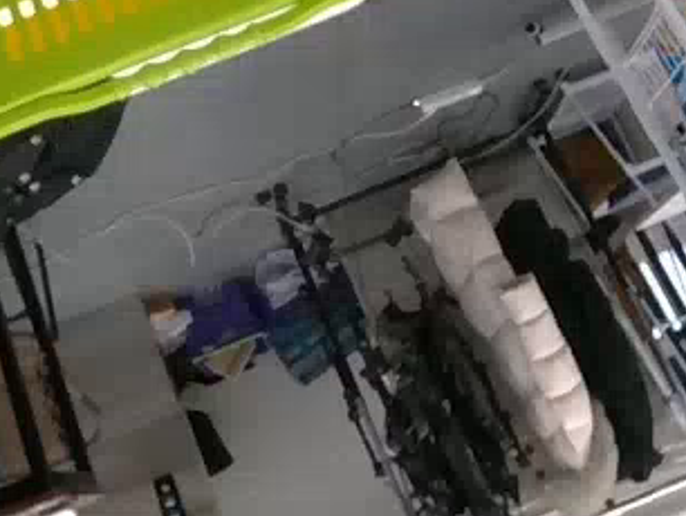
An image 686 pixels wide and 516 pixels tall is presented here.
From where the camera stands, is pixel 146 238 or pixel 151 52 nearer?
pixel 151 52

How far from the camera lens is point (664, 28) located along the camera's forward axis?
139.6 cm

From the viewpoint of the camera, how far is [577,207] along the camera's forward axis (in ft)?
12.642

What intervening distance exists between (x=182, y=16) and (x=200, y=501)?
139.23 inches

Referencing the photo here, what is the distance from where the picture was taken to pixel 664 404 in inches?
138.91

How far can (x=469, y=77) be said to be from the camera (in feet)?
10.398

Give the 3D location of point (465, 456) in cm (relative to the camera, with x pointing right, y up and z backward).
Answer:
(41.0, -67.6, -311.5)

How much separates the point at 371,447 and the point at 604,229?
4.649 feet

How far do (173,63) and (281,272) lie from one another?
3759 millimetres

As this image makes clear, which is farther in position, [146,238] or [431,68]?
[146,238]

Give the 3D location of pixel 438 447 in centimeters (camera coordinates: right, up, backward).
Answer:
(32.5, -65.8, -316.8)

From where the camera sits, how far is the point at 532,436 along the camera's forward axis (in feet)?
11.410

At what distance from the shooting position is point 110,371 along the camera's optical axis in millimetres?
3801

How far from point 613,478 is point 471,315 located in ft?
2.399

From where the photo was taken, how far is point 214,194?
3.224 m

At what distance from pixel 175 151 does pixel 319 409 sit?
102.20 inches

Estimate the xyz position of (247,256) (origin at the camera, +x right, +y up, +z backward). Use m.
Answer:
(-0.442, 0.008, -4.035)

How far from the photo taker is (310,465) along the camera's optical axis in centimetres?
503.4

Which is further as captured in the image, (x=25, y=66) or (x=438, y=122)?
(x=438, y=122)

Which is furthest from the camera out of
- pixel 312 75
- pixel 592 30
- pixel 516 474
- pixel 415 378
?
pixel 516 474

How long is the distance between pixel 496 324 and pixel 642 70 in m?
1.795

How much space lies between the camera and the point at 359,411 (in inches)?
139.76

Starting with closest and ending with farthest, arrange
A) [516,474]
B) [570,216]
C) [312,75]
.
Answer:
[312,75] < [516,474] < [570,216]
